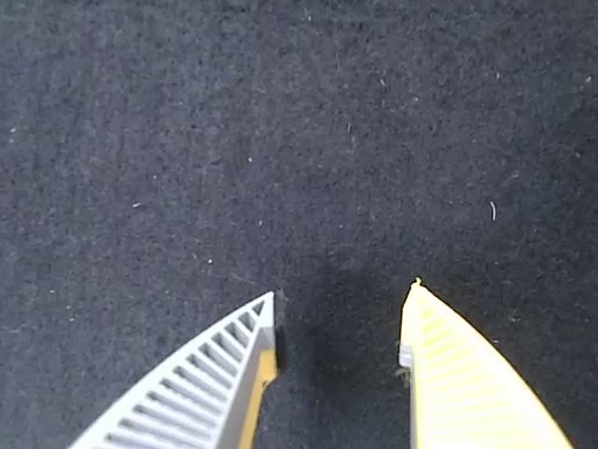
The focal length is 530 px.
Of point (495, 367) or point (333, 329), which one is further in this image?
point (333, 329)

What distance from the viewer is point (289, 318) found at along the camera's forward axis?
0.145 meters

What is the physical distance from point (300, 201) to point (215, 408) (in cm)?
7.0

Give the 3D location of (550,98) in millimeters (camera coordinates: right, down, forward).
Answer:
(70, -35, 144)

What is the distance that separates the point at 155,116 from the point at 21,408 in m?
0.090

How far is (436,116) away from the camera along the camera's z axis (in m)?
0.147

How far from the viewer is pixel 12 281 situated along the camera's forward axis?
0.154 meters

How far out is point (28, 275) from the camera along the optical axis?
154mm

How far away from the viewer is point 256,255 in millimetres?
148

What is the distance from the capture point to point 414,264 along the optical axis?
14.3 centimetres

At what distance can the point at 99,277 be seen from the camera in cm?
15.2

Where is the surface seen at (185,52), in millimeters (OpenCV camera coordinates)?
(-33, -50, 156)

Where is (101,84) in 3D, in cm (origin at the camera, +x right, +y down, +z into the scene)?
(-5.8, -4.1, 15.8)

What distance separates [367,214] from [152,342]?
69mm

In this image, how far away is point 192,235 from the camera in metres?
0.150

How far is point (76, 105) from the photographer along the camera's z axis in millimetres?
158

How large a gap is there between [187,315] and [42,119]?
0.234ft

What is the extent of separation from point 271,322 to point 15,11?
125 millimetres

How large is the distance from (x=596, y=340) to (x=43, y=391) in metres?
0.151

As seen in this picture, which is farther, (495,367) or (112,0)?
(112,0)
